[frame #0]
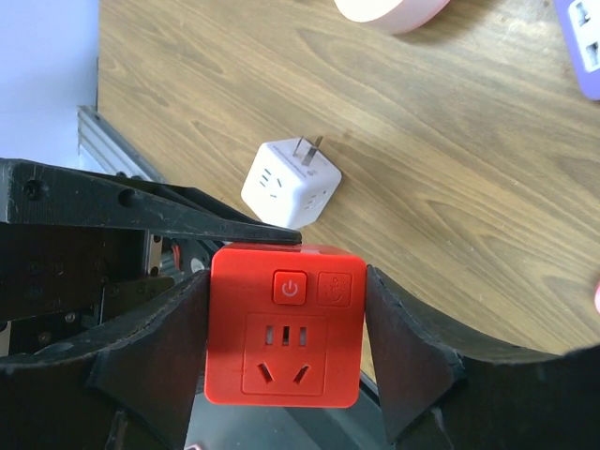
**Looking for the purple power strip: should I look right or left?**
right

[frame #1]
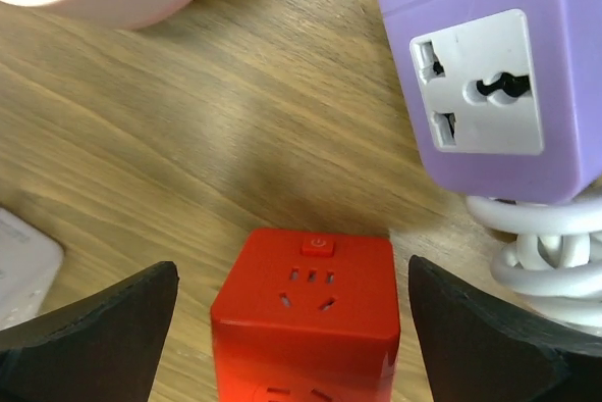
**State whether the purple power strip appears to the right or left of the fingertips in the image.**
right

